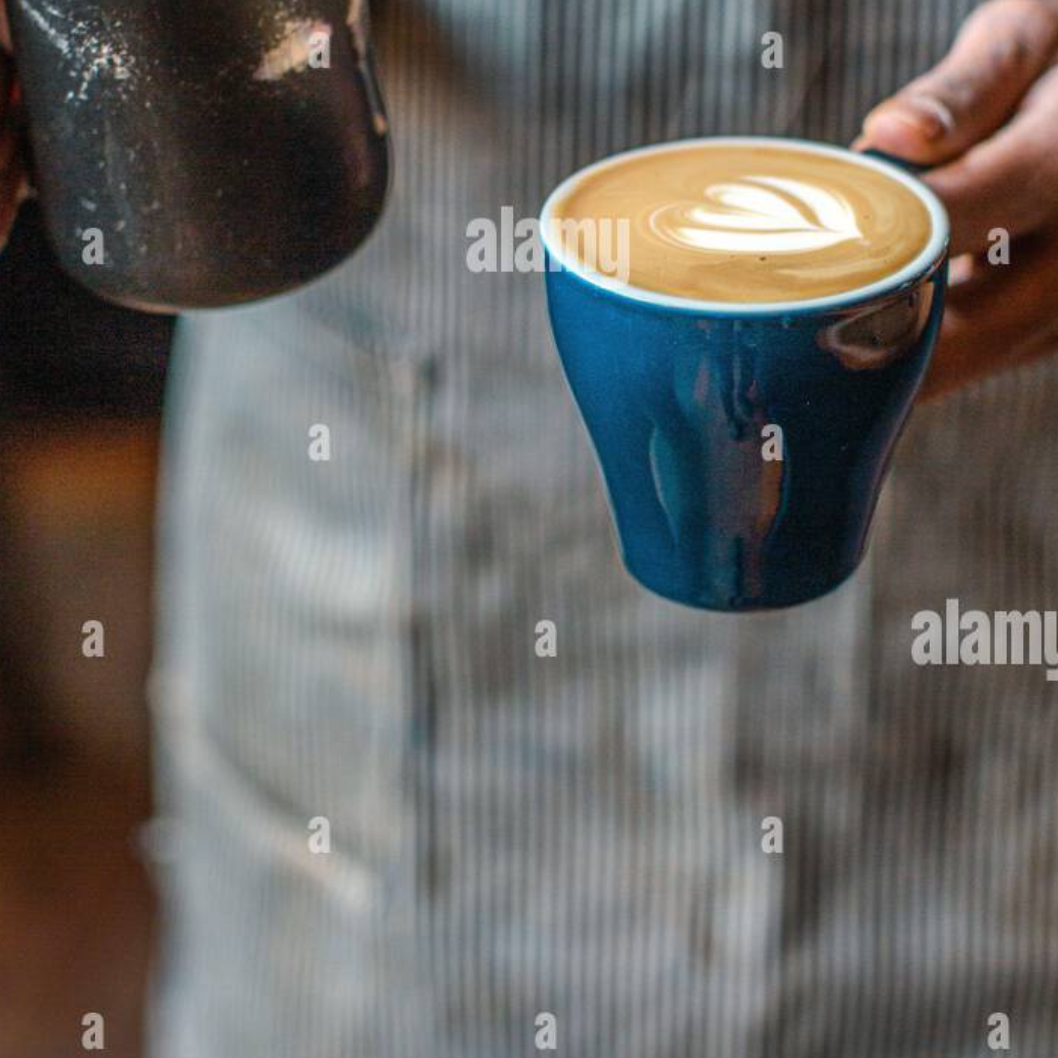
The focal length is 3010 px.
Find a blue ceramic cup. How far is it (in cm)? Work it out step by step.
Position in the image: (746, 414)
Edge pixels: (628, 569), (913, 178)
Apparent size = √((913 − 628)² + (569 − 178)²) = 484 px
Physical size ≈ 10.2 cm
Distance = focal length × physical size / apparent size = 3010 × 10.2 / 484 = 63.4 cm
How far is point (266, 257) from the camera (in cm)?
67.4
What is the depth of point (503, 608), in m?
0.920
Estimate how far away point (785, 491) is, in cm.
64.2
